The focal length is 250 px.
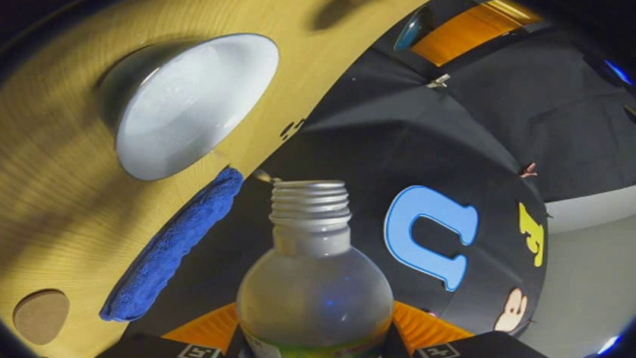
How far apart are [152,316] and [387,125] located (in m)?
0.76

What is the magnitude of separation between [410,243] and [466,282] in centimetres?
21.1

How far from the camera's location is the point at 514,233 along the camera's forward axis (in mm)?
511

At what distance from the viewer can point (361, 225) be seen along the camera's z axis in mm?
565

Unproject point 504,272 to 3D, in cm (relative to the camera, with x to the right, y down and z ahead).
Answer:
(54.2, 27.9, 49.2)

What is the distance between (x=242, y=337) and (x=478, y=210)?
65.7 centimetres

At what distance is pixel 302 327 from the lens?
0.226 feet

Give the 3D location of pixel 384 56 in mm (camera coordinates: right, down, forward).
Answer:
(177, -380, 561)

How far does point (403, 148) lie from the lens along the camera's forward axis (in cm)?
56.6

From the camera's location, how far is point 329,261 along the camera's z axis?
0.08 m

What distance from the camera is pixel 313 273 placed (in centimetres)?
7.8

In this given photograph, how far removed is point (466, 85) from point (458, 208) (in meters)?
0.37

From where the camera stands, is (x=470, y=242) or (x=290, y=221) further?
(x=470, y=242)

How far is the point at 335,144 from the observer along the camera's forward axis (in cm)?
60.7

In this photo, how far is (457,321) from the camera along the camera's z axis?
43.5 cm

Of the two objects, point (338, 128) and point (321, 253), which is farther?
point (338, 128)

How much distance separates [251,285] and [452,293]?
1.961ft

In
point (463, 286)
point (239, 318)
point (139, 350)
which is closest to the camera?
point (139, 350)

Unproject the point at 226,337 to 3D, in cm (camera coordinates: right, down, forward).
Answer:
(-4.0, 7.4, 7.6)

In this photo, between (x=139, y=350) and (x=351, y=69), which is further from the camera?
(x=351, y=69)

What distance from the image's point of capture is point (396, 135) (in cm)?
56.9

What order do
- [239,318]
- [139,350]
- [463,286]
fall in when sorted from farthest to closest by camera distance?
[463,286] > [239,318] > [139,350]

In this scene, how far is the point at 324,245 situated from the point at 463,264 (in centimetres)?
60.1
